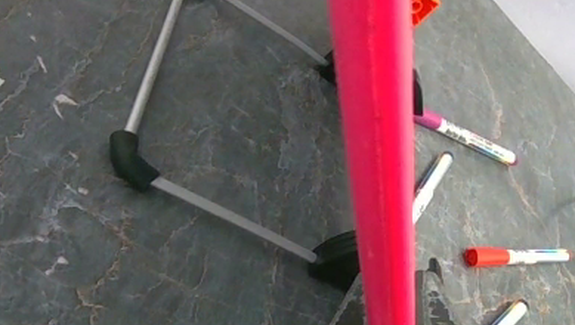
How far is the pink bar near 364,98 from where the picture was taken, in millimeters? No need to be exact.
60
i need the depth for the point at 204,138
[millimeters] No need to be exact.
309
How much more distant than the point at 67,220 is the point at 225,209, in millimeters? No need to be exact.
48
